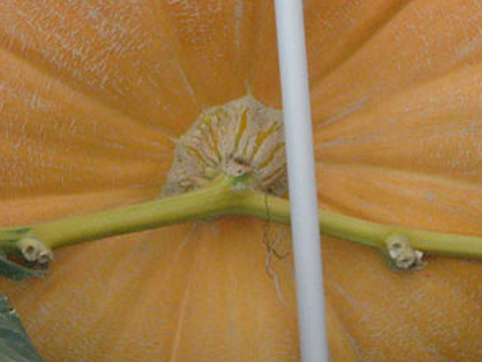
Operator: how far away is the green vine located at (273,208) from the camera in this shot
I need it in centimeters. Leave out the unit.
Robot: 203.0
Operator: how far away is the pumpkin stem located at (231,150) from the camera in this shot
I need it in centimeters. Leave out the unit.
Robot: 208.9
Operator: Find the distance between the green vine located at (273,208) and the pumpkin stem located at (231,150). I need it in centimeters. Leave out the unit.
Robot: 8.6
